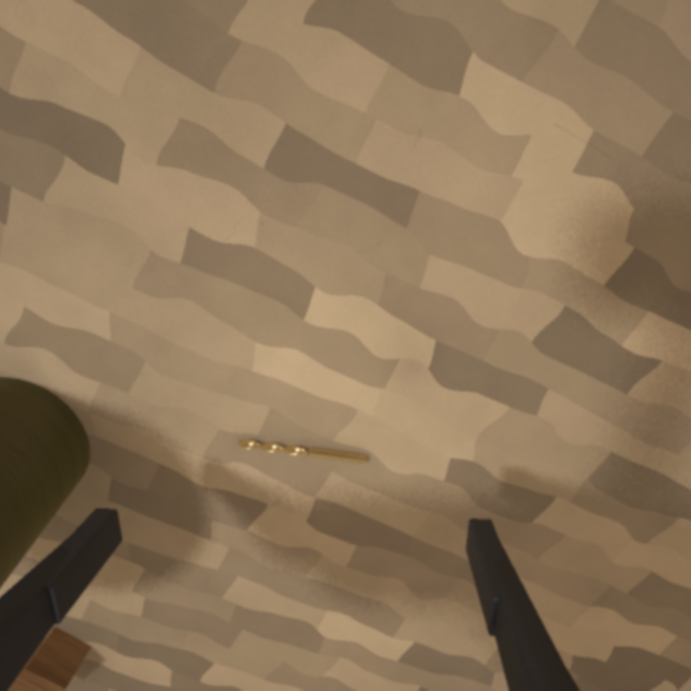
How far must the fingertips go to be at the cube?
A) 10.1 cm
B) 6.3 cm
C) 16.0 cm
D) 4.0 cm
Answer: C
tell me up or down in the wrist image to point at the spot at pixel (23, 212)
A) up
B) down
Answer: A
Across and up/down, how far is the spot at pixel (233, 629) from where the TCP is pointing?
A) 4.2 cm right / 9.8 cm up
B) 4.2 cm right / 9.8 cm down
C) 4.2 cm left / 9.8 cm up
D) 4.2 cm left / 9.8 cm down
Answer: D
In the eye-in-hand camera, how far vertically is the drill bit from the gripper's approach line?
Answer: 0.2 cm up
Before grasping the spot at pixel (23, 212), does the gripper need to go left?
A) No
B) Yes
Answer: B
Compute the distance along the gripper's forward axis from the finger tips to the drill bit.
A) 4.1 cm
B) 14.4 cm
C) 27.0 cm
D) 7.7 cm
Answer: A
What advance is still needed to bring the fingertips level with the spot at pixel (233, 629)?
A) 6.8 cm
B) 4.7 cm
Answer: B
